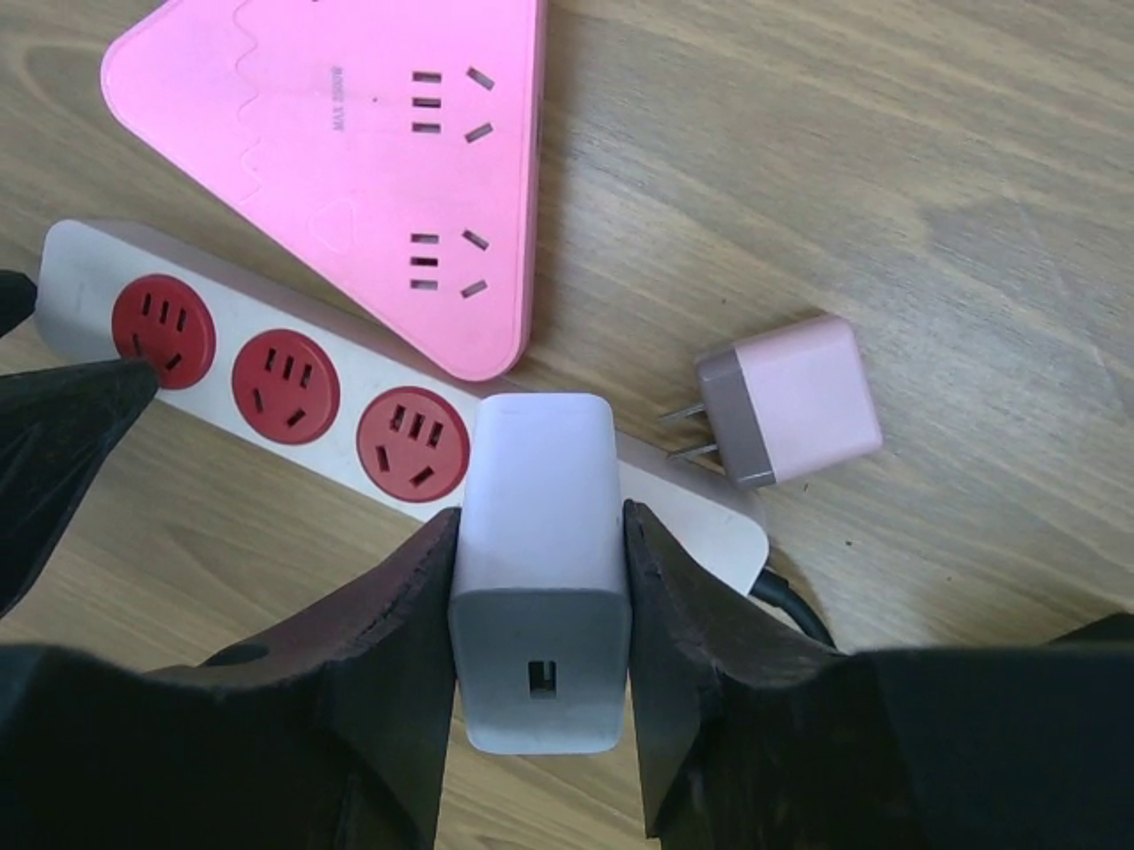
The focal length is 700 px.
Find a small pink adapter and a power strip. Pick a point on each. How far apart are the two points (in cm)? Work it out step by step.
Small pink adapter: pixel (794, 399), depth ≈ 19.3 cm
Power strip: pixel (75, 266), depth ≈ 22.2 cm
Offset across the image ≈ 22.5 cm
Depth offset = 22.2 - 19.3 = 2.9 cm
Straight-line distance = sqrt(offset across the image^2 + depth offset^2) = sqrt(22.5^2 + 2.9^2) = 22.7 cm
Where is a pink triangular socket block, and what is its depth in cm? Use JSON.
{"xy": [355, 160], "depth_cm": 18.9}
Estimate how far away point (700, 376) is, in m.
0.198
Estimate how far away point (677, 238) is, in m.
0.214
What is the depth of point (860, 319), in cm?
21.0
